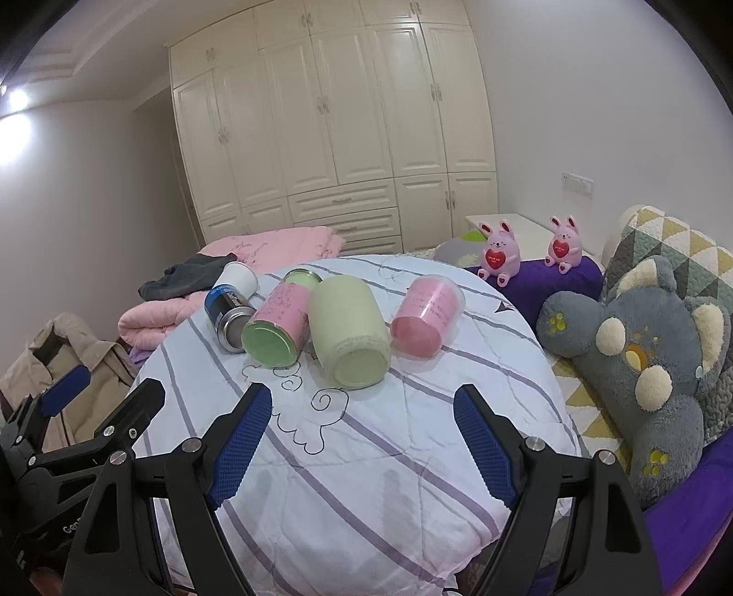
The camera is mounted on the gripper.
Of the two, pixel [200, 284] and pixel [525, 175], which one is farther back? Answer in a sentence.
Answer: Out of pixel [200, 284] and pixel [525, 175], the one further from the camera is pixel [525, 175].
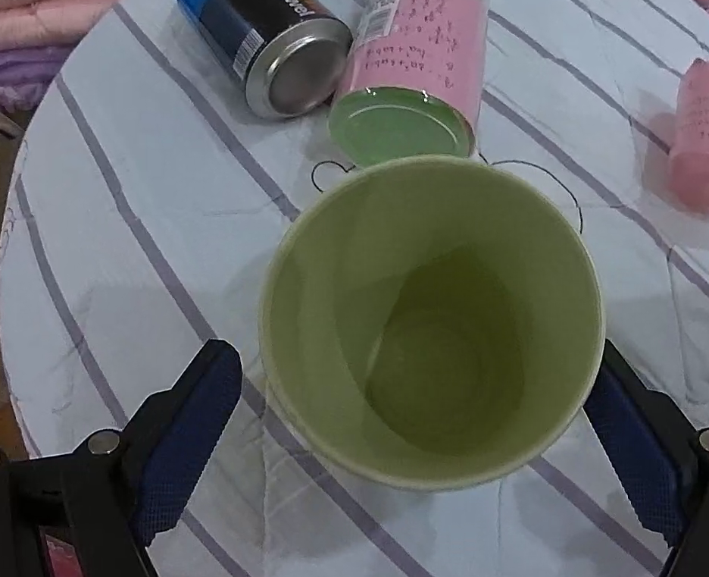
Of the two, pixel [468, 253] and pixel [71, 392], which one is farther back? Answer in a sentence.
Answer: Out of pixel [468, 253] and pixel [71, 392], the one further from the camera is pixel [71, 392].
